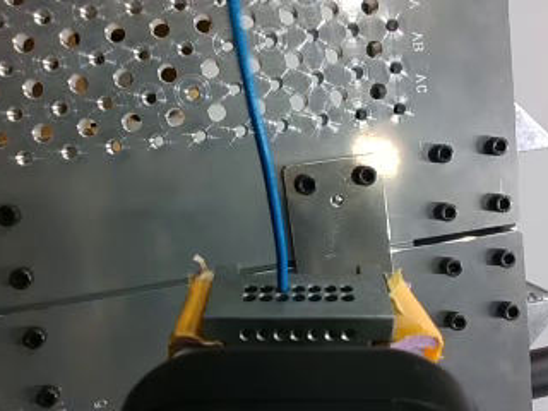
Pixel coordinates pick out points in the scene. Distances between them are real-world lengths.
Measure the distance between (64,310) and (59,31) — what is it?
0.129 metres

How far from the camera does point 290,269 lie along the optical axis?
0.262 metres

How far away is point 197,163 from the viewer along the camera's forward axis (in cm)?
25.0

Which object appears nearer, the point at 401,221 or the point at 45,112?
the point at 45,112

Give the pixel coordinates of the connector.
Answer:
(297,297)

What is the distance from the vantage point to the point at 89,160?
0.245 metres

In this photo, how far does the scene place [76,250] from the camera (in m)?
0.249

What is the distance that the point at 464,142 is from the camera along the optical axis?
0.264m

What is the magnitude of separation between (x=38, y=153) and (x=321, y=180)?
0.434ft

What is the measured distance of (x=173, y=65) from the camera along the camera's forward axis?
244 mm

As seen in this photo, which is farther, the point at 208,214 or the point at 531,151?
the point at 531,151

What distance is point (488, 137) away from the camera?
0.265 meters

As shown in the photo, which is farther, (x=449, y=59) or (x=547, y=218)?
(x=547, y=218)

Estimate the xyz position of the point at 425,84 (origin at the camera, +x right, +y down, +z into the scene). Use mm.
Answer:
(76, -60, 258)

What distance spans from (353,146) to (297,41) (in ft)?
0.187

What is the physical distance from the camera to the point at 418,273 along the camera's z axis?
27.0 centimetres

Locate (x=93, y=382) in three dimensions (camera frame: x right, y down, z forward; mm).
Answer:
(-90, 88, 258)

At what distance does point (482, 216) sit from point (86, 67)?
0.209 meters
